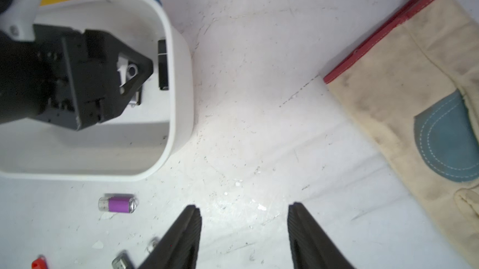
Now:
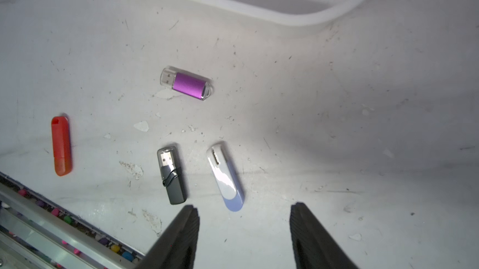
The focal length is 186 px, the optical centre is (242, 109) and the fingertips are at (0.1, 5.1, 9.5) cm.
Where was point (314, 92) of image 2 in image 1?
[202, 181]
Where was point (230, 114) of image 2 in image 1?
[154, 215]
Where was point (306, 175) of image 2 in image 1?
[217, 242]
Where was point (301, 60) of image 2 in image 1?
[187, 161]
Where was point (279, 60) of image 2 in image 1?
[173, 166]
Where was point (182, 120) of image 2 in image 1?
[124, 230]
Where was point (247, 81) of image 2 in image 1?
[158, 188]
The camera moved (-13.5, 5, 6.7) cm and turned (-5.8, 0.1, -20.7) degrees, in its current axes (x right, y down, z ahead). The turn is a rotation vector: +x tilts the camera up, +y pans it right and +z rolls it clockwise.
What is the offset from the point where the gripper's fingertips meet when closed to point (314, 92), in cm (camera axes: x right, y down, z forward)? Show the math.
Match in image 1: (202, 181)
Lens distortion: small
Without the rotation = (202, 181) rotated by (5.8, -0.1, 20.7) degrees = (184, 142)
Disparity in x = 184 - 314 = -130 px
Pixels from centre = 184 - 242 = -58 px
Depth = (focal length × move right - pixels from centre × move ahead) / disparity = (186 × (-13.5) - (-58) × 6.7) / (-130) = (-2511 - (-388.6)) / (-130) = -2122.4 / (-130) = 16.3 cm
Right of the camera ≈ 6.4 cm
Down from the camera ≈ -1.3 cm
From the fingertips = (right, down, depth) - fingertips = (6.4, -1.3, 16.3) - (0.1, 5.1, 9.5) = (6.3, -6.4, 6.8) cm
Between the fingers? no
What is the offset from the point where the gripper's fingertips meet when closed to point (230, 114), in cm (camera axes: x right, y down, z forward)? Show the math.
Match in image 1: (154, 215)
Lens distortion: small
Without the rotation = (154, 215) rotated by (5.8, -0.1, 20.7) degrees = (130, 156)
Disparity in x = 130 - 230 = -100 px
Pixels from centre = 130 - 242 = -112 px
Depth = (focal length × move right - pixels from centre × move ahead) / disparity = (186 × (-13.5) - (-112) × 6.7) / (-100) = (-2511 - (-750.4)) / (-100) = -1760.6 / (-100) = 17.6 cm
Right of the camera = (x - centre x) × depth / focal length = (230 - 242) × 17.6 / 186 = -1.1 cm
Down from the camera = (y - centre y) × depth / focal length = (114 - 109) × 17.6 / 186 = 0.5 cm
From the fingertips = (right, down, depth) - fingertips = (-1.1, 0.5, 17.6) - (0.1, 5.1, 9.5) = (-1.2, -4.6, 8.1) cm
Between the fingers? no
